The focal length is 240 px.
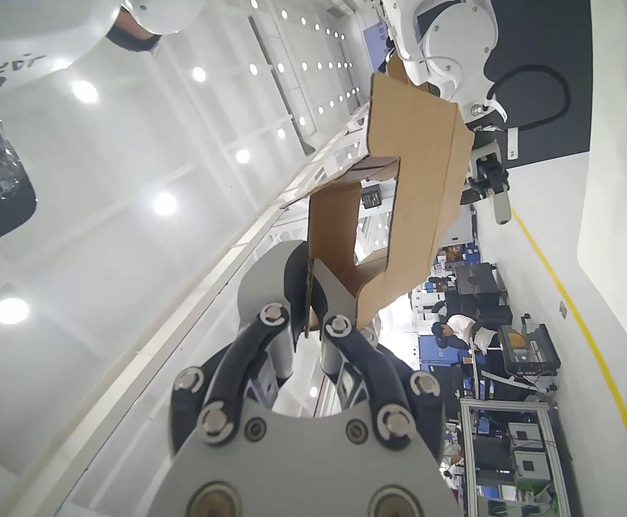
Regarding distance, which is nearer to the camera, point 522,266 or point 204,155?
point 522,266

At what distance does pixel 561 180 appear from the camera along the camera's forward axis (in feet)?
5.597

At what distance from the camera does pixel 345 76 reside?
911.9cm

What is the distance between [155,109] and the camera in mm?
4702

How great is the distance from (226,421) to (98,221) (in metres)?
5.402

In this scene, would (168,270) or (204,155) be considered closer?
(168,270)

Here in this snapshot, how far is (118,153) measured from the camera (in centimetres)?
417.8

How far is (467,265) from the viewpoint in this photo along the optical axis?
173.89 inches

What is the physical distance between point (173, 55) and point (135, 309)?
545.4cm

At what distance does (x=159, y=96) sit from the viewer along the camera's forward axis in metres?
4.738

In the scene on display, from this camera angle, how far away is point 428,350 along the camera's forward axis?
5.769 meters

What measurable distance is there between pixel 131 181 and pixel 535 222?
20.190ft

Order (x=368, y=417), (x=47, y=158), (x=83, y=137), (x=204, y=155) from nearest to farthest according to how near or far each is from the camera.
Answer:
(x=368, y=417), (x=47, y=158), (x=83, y=137), (x=204, y=155)

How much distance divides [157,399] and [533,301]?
6.010m

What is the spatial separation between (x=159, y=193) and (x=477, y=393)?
6.209m

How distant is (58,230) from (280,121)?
21.469 ft

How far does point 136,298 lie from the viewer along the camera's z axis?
440.9 cm

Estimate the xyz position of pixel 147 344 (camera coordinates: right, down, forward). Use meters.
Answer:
(-3.084, 1.601, 4.190)

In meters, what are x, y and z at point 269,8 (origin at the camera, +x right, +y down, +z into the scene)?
(-1.232, -6.973, 6.295)

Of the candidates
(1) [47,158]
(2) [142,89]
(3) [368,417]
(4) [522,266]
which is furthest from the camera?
(2) [142,89]

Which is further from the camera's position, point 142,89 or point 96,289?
point 142,89

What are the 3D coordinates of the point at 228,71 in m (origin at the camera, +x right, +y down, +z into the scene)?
(-2.234, -4.938, 6.089)

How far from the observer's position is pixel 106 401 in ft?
11.071
